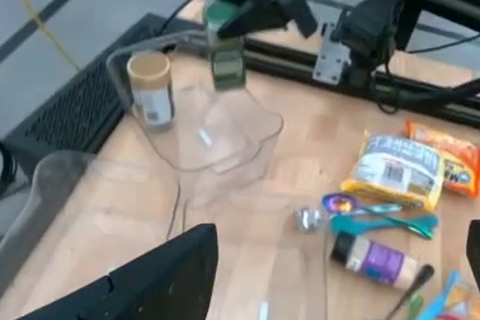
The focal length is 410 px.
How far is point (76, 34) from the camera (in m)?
2.018
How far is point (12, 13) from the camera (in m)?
2.046
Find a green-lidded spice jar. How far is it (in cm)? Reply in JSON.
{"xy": [226, 50], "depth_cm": 50.4}
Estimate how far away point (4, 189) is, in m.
1.451
